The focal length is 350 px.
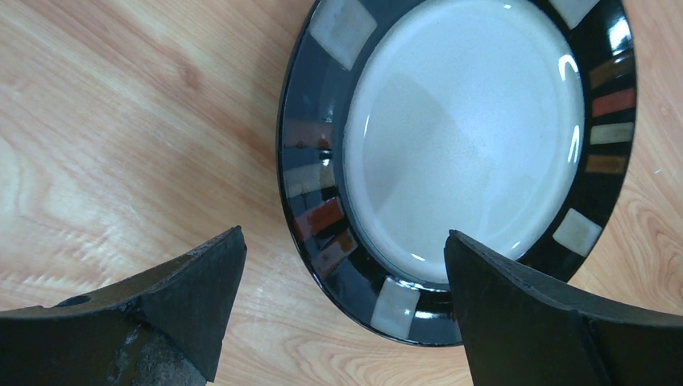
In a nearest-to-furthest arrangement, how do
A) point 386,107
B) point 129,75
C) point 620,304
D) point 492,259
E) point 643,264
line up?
point 620,304
point 492,259
point 129,75
point 386,107
point 643,264

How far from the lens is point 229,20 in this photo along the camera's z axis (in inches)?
5.77

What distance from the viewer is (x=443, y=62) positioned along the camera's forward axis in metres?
0.18

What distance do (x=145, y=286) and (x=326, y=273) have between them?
8.5 centimetres

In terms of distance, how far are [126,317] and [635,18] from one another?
32.4 centimetres

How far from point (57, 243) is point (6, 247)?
0.02 metres

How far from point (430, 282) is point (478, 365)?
8.5 cm

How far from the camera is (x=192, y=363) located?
0.10m

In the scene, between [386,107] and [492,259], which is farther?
[386,107]

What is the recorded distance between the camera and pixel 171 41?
0.14 m

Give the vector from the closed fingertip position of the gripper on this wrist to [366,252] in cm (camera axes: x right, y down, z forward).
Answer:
(1.1, 1.1, 2.5)

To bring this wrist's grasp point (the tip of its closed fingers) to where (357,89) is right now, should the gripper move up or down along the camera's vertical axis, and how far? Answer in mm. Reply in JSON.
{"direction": "up", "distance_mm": 66}

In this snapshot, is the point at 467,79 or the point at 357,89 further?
the point at 467,79

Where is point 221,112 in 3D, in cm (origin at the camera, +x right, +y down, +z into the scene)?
(-5.6, -3.7, 15.3)

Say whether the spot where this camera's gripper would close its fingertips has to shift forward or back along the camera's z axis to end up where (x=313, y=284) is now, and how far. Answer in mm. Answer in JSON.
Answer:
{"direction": "forward", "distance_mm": 37}

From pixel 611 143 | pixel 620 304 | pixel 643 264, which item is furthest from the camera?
pixel 643 264

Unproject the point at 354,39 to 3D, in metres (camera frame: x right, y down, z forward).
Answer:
(0.003, -0.067, 0.148)

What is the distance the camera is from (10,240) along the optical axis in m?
0.14

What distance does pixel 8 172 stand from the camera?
0.13 metres

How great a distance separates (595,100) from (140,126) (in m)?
0.25

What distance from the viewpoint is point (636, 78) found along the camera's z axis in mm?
206

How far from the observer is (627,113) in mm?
212

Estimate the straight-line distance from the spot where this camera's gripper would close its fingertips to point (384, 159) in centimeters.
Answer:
4.8

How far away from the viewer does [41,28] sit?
0.412 ft

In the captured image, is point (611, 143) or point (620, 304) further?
point (611, 143)

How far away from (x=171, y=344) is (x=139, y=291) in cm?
1.6

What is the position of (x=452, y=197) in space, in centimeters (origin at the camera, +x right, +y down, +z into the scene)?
(5.9, 0.1, 19.6)
